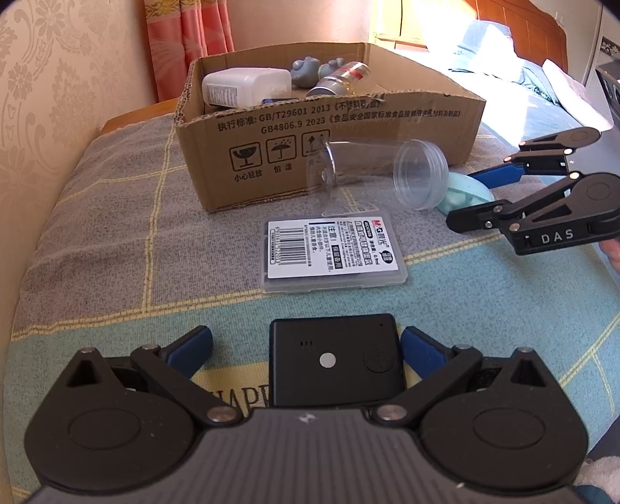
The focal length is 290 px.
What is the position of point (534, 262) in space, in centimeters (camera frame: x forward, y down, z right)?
(18.1, 0.2, 18.6)

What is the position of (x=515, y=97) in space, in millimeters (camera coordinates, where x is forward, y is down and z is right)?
(796, -657, 847)

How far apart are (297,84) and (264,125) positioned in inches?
8.31

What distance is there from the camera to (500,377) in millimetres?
66

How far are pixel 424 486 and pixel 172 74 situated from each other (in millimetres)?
917

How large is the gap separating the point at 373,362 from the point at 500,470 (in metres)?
0.100

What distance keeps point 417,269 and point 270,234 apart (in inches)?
3.83

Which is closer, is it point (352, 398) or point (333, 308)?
point (352, 398)

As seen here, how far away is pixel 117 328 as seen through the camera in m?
0.150

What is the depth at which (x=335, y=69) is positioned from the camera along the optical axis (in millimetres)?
293

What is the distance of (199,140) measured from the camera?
156 mm

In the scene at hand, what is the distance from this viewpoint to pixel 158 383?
6.9 centimetres

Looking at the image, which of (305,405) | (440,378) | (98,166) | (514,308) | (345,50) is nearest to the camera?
(440,378)

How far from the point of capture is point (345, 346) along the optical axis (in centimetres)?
14.0

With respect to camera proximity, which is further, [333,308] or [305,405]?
[333,308]

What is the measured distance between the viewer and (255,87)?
0.244 m

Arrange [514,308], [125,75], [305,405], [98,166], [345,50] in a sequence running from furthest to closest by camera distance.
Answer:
[125,75] → [345,50] → [98,166] → [514,308] → [305,405]

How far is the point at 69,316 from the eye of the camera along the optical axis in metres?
0.149

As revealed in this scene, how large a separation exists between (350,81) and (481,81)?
1.095 m

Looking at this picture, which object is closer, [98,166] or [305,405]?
[305,405]

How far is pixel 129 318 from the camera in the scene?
0.507ft

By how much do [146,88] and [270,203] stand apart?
2.290 feet

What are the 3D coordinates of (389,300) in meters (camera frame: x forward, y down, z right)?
(0.165, 0.024, 0.049)
